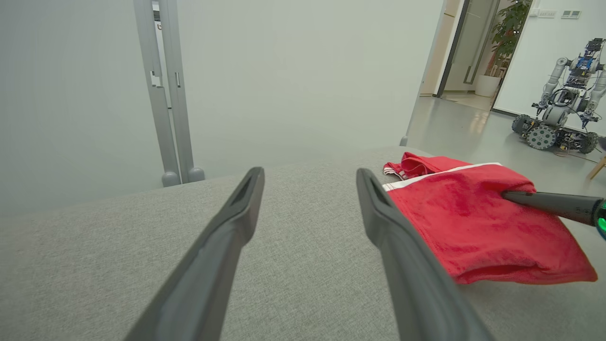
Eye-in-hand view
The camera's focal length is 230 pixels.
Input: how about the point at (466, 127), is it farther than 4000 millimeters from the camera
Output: No.
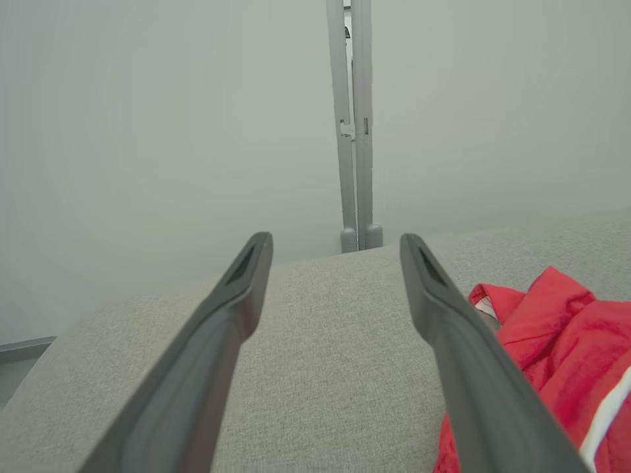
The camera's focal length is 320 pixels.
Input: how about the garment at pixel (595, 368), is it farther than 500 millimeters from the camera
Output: No.
